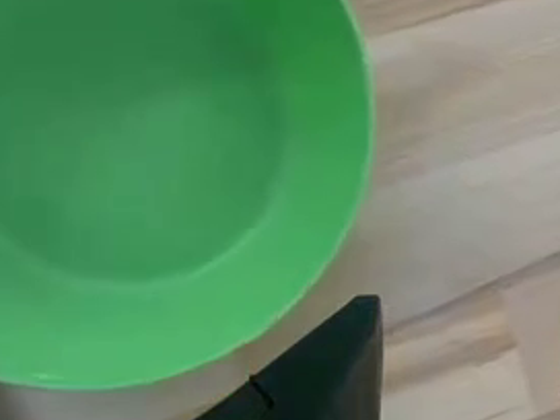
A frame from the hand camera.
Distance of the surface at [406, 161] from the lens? About 20.5 centimeters.
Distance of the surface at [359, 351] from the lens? About 8.4 centimeters.
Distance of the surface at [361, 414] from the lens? About 8.5 centimeters.
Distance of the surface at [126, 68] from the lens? About 19.9 centimeters.
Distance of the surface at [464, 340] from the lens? About 20.8 centimeters.
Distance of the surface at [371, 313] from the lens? About 9.8 centimeters.
